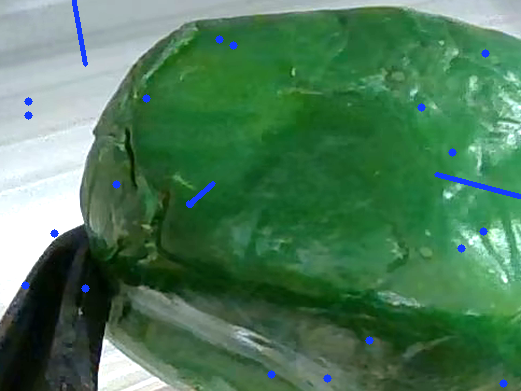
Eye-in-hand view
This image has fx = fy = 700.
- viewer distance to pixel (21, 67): 335mm.
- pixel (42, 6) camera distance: 344mm.
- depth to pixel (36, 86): 334mm.
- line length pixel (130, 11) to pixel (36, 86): 62mm.
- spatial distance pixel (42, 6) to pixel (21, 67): 33mm.
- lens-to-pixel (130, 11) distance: 358mm.
